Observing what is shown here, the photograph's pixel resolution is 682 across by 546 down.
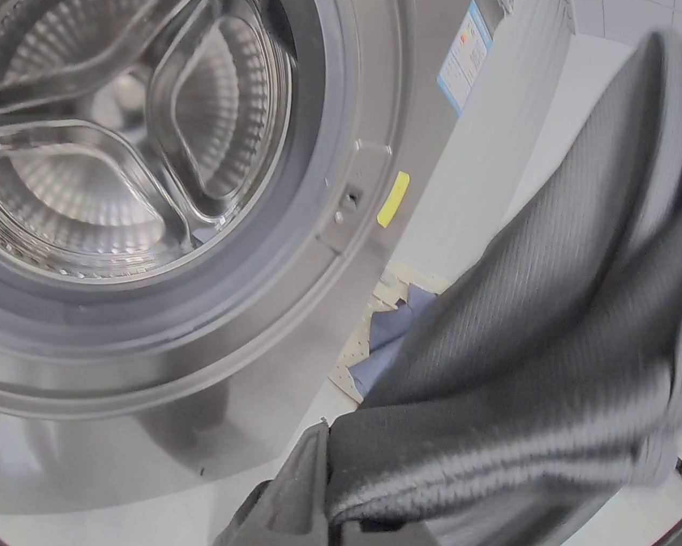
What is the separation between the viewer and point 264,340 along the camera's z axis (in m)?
0.261

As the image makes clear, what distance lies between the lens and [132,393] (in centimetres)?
19.0

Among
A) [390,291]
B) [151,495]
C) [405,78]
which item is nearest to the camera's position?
[405,78]

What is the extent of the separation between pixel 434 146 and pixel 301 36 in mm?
174

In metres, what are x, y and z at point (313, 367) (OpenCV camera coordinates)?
(-0.035, 0.119, 0.339)

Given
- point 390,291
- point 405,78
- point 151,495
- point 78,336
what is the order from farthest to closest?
point 390,291 → point 151,495 → point 405,78 → point 78,336

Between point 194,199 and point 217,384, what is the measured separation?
32.5 centimetres

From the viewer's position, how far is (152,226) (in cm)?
40.0

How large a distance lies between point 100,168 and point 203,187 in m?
0.170

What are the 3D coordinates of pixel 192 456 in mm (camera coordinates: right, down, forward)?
(-182, 228, 278)

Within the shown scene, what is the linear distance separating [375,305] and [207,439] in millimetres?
446

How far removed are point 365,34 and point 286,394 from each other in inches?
15.21

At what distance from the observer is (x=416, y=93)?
0.224m

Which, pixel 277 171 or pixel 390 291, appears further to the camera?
pixel 390 291

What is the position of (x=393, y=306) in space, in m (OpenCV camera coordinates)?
(0.115, 0.074, 0.607)

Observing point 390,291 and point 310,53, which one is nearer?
point 310,53

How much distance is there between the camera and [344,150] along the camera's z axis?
0.706ft

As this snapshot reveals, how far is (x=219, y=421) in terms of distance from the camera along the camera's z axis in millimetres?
276

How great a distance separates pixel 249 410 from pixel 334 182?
0.274 metres

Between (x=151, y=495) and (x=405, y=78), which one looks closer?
(x=405, y=78)

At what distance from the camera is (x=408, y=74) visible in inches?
8.28

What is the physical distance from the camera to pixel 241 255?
22.9cm

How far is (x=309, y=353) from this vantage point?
1.042 feet
